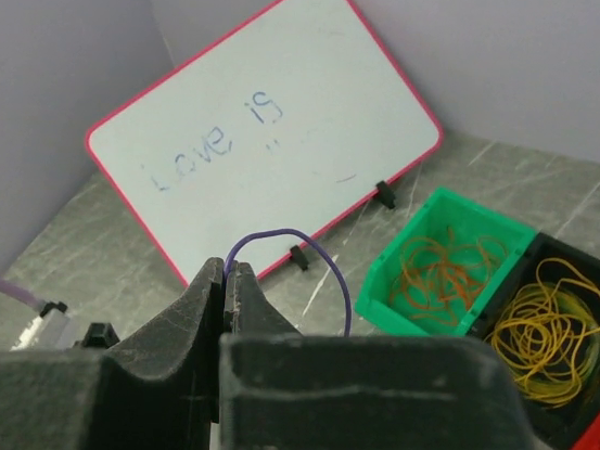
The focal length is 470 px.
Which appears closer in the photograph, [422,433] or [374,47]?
[422,433]

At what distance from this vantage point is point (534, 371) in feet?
1.667

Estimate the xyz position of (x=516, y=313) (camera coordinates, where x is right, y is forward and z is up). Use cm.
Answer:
(23.8, 55.2, -9.8)

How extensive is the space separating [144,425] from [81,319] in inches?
28.13

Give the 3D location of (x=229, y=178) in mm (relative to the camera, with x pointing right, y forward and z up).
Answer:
(-97, 634, 63)

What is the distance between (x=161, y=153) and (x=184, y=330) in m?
0.568

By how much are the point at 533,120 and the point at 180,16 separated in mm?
634

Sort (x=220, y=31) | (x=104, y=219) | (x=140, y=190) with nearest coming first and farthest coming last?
(x=140, y=190)
(x=104, y=219)
(x=220, y=31)

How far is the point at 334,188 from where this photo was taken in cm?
66.0

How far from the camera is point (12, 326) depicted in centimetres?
69.0

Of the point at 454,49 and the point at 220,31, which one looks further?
the point at 220,31

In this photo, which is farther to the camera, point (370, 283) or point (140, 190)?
point (140, 190)

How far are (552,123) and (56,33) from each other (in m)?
0.766

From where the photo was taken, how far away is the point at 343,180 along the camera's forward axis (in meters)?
0.662

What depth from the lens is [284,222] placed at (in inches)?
25.50

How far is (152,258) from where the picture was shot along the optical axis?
0.717 meters

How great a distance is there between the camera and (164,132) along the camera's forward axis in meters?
0.618

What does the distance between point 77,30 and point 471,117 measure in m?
0.660

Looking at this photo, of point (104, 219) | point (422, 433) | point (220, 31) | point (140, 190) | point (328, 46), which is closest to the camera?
point (422, 433)

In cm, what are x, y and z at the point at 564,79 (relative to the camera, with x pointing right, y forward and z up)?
(32.3, 61.0, 17.9)

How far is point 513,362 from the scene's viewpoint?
51.5 cm

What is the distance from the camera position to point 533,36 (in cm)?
58.7

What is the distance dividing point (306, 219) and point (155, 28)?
0.558 metres
